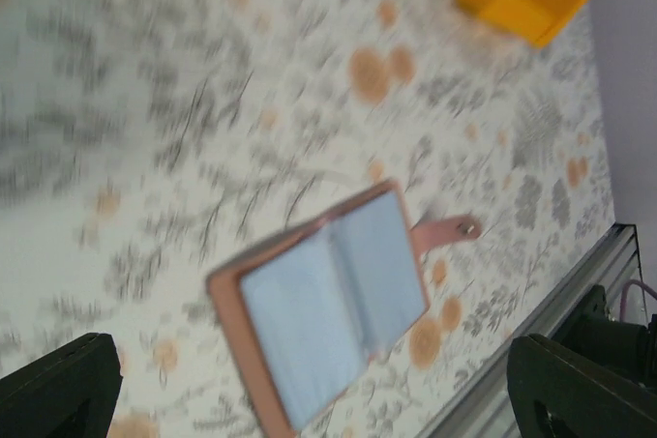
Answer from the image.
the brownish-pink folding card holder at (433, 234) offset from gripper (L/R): 3.7in to the right
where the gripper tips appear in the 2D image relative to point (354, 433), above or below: above
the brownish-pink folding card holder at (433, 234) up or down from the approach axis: down
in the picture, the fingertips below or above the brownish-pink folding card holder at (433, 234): below
